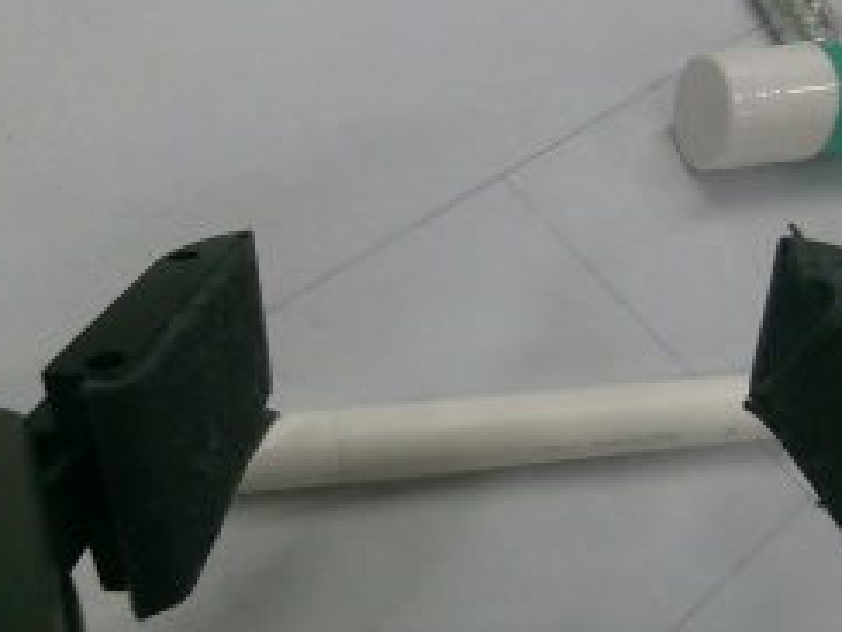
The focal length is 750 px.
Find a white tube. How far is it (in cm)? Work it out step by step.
Pixel: (343, 447)
Edges: (497, 397), (504, 463)
Size in pixels = √((504 - 497)² + (463 - 397)²) = 66 px
Actual size ≈ 1.2 cm
Distance = focal length × actual size / size in pixels = 750 × 1.2 / 66 = 13.6 cm
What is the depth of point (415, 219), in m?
0.16
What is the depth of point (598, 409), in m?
0.14
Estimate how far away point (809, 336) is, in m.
0.10
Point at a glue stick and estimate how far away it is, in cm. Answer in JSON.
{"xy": [798, 101], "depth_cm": 15.9}
